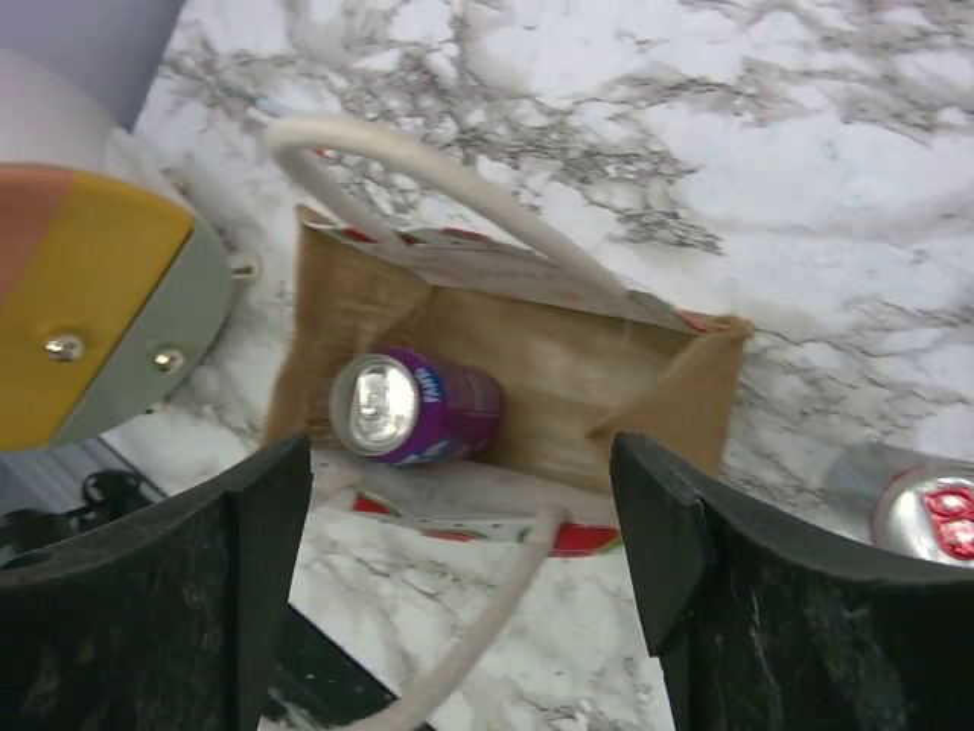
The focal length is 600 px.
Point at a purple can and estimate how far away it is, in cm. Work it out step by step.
Pixel: (404, 407)
Edges: (400, 464), (429, 358)
Size in pixels = sqrt((429 - 400)**2 + (464 - 358)**2) = 110 px
Real size ~ 5.9 cm
Depth = focal length * real size / size in pixels = 600 * 5.9 / 110 = 32.2 cm
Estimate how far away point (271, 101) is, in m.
0.51
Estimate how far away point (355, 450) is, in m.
0.32
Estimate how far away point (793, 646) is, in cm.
6.4
